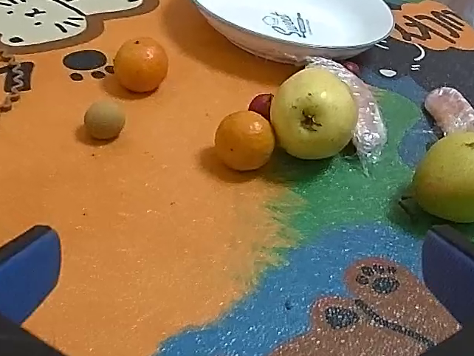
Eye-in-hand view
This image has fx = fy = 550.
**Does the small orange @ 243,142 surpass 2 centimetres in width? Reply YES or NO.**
YES

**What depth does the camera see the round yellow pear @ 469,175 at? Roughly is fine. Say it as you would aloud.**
thirty-three centimetres

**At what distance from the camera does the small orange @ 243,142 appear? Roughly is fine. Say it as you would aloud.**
thirty-five centimetres

